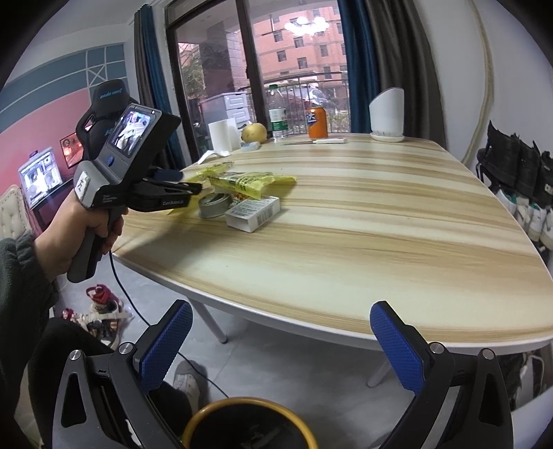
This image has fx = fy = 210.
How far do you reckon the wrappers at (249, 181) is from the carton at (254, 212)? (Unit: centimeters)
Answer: 4.9 cm.
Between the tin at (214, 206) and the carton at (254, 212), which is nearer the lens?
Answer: The carton.
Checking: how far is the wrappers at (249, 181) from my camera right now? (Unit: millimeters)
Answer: 247 mm.
